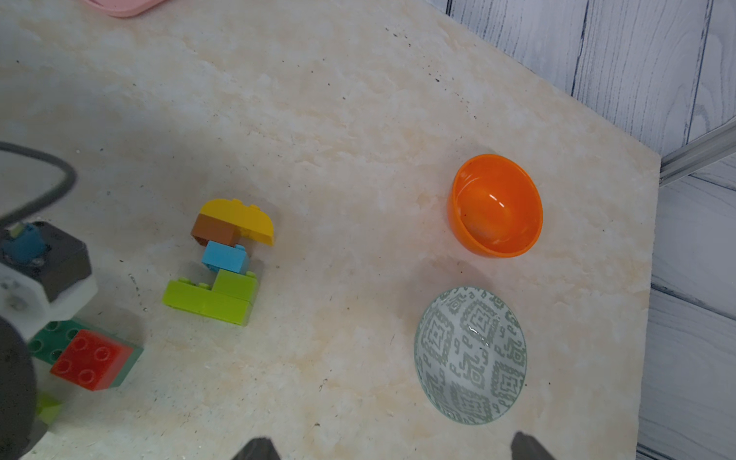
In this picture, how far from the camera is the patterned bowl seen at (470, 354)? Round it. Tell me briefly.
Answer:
In this image, the depth of the patterned bowl seen at (470, 354) is roughly 32 cm.
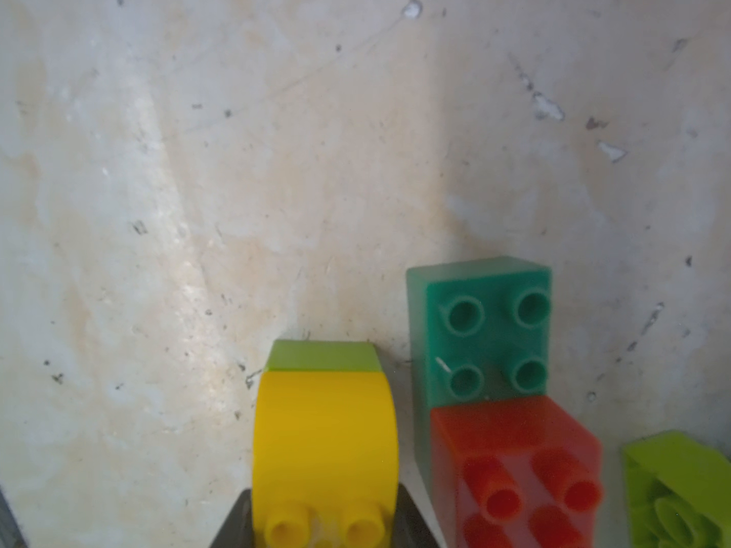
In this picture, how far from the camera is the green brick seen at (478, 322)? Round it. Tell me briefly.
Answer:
In this image, the depth of the green brick seen at (478, 322) is roughly 9 cm.
